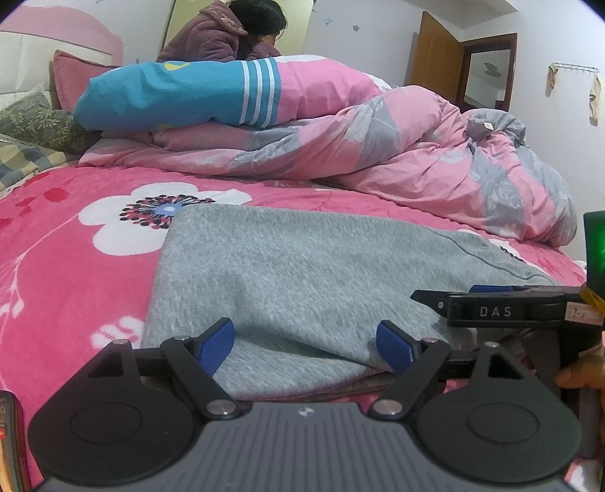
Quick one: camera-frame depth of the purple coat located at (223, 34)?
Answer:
Estimated at 64.5 cm.
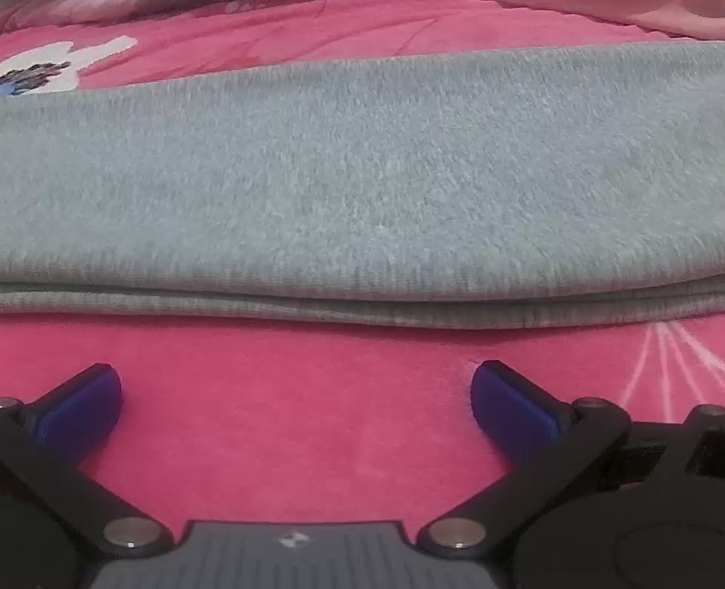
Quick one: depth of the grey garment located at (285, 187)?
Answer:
Estimated at 21.4 cm.
